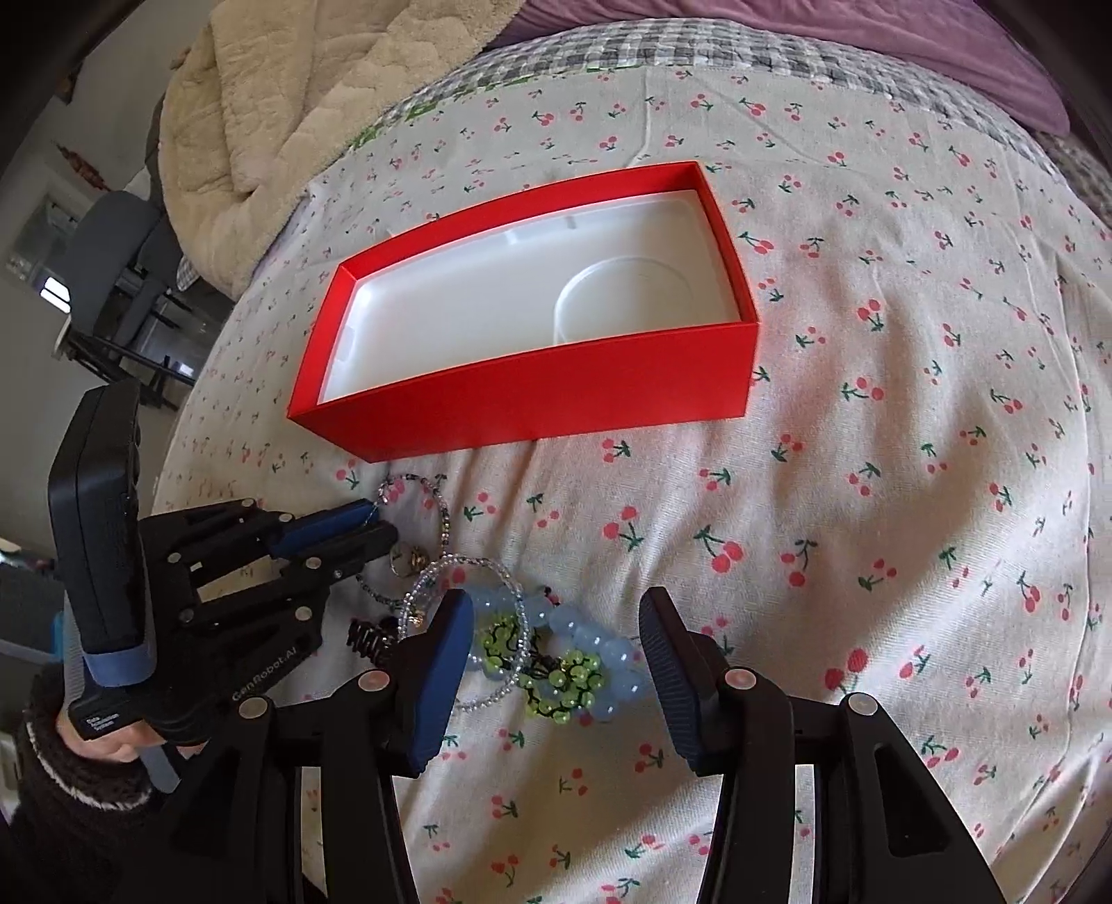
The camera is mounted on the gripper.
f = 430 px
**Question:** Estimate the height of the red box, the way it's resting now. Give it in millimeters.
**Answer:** 54 millimeters.

